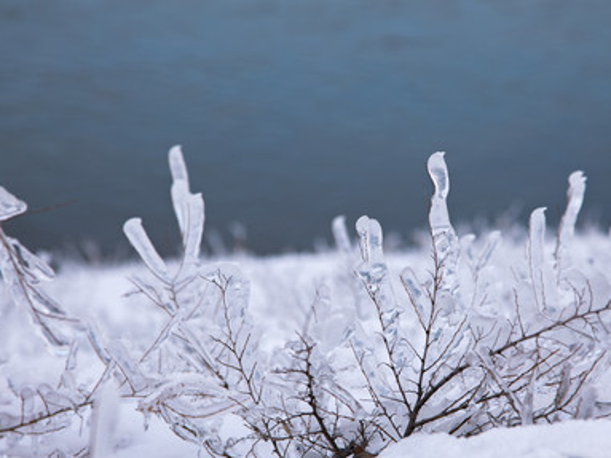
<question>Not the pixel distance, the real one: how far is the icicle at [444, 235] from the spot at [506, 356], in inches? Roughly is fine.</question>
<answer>Roughly 6 in</answer>
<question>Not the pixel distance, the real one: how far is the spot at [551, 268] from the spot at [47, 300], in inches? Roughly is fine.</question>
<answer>Roughly 20 in</answer>
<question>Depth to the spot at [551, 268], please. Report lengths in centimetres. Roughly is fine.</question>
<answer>Roughly 78 cm</answer>
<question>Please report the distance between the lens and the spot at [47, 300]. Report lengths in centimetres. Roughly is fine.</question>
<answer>Roughly 78 cm</answer>
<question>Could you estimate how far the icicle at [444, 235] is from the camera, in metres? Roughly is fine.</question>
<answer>Roughly 0.75 m</answer>
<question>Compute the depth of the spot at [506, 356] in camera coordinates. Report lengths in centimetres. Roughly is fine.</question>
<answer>Roughly 79 cm</answer>
